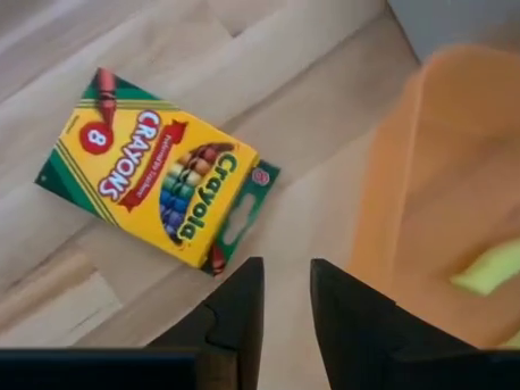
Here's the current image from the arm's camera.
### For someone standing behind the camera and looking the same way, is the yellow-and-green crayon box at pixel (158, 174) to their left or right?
left

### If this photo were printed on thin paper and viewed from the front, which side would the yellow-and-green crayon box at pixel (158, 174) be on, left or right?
left

